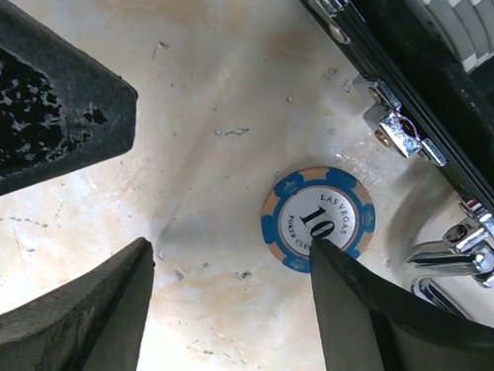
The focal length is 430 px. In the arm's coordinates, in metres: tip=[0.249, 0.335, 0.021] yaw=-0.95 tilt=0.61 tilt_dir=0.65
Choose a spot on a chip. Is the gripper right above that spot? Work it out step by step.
Chip: at (319, 203)
Going straight down, the gripper lands at: (234, 239)
Gap right in the picture ≈ 0.029 m
Gap up in the picture ≈ 0.015 m
Picture right, in the arm's axes = (cos(yaw), sin(yaw)) = (cos(-0.95), sin(-0.95)) = (0.582, -0.813)
Picture up, in the arm's axes = (-sin(yaw), cos(yaw)) = (0.813, 0.582)
Move = gap right * picture right + gap up * picture up = 0.029 * (0.582, -0.813) + 0.015 * (0.813, 0.582) = (0.029, -0.015) m
Goal = tip + move = (0.249, 0.335) + (0.029, -0.015) = (0.278, 0.320) m
Length of the move = sqrt(0.029^2 + (-0.015)^2) = 0.033 m
Lined up (within 0.02 m)? 0.033 >= 0.02, so no
